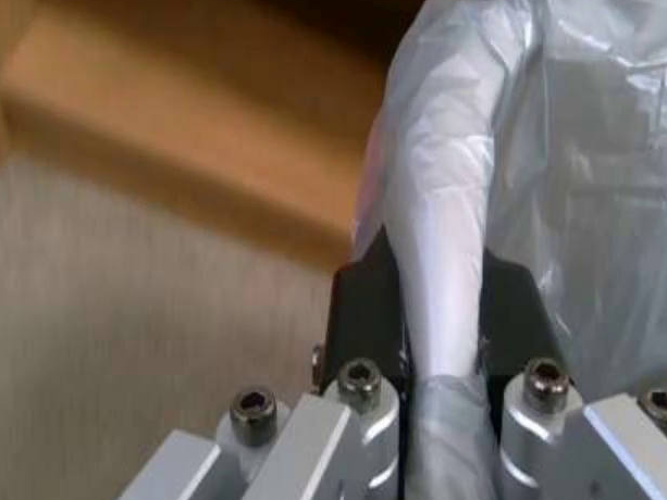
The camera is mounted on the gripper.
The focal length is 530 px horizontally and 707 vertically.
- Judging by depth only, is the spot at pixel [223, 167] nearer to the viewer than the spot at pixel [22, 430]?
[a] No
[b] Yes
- a
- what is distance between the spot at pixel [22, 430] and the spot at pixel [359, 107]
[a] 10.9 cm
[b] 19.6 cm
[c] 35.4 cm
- c
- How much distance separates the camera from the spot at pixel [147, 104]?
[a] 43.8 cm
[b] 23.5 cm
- a
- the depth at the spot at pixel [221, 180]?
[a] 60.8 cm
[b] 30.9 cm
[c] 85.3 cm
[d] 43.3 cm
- d
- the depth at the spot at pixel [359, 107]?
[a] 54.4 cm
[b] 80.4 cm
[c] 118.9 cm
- a
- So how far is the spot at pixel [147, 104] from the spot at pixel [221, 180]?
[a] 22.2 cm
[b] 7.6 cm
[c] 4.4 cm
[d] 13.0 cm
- b
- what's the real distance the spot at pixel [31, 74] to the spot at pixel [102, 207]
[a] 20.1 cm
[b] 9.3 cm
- b
